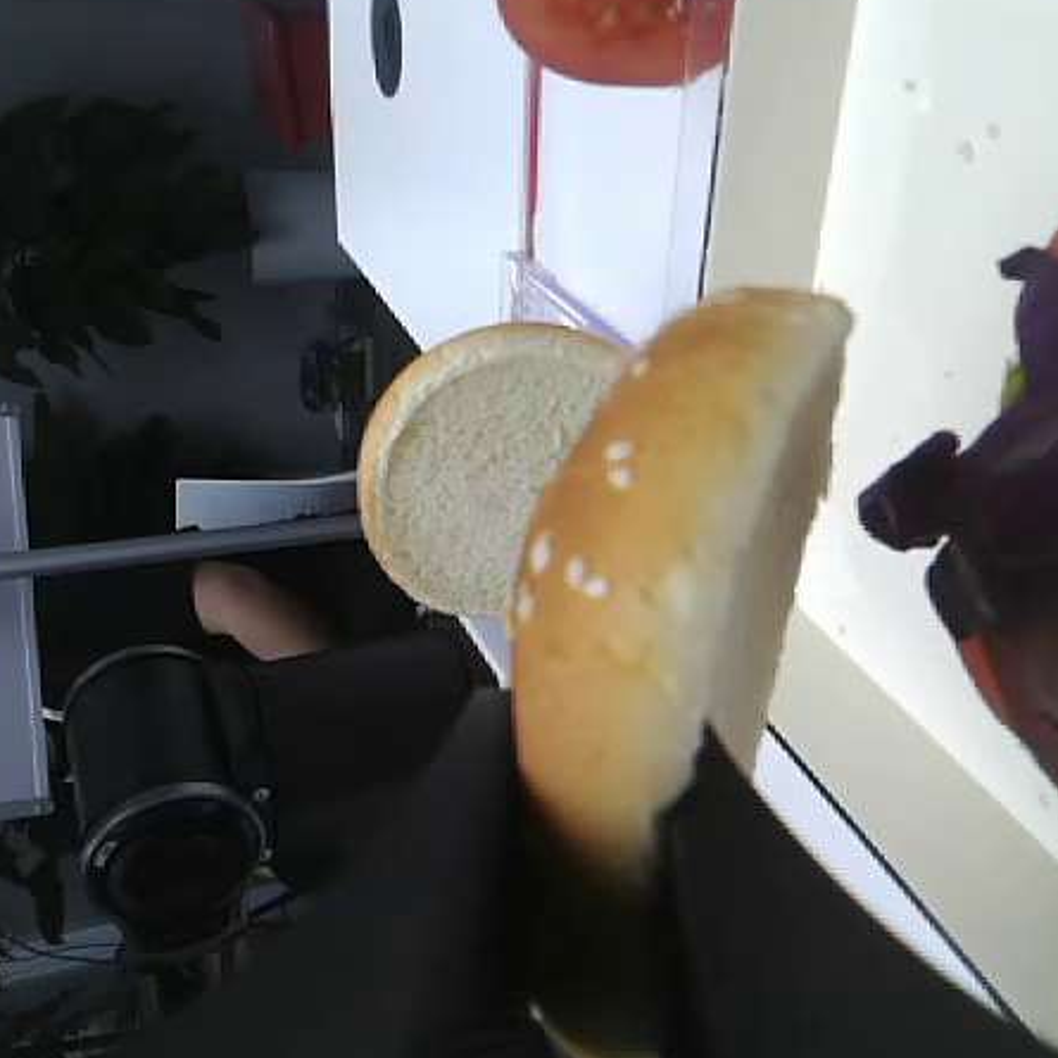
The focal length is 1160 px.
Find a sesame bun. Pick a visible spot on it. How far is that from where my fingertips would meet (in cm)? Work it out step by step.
Where the fingertips would meet: pixel (587, 781), depth ~ 11.9 cm
Sesame bun: pixel (655, 590), depth ~ 8.9 cm
Forward = object depth - fingertip depth = 8.9 - 11.9 = -3.0 cm
Right of the fingertips ~ 0.5 cm
Down from the fingertips ~ -2.3 cm
Distance = sqrt(forward**2 + right**2 + down**2) = sqrt((-3.0)**2 + 0.5**2 + (-2.3)**2) = 3.8 cm
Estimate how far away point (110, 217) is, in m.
3.015
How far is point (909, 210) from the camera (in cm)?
23.2
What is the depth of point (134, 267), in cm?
309.3
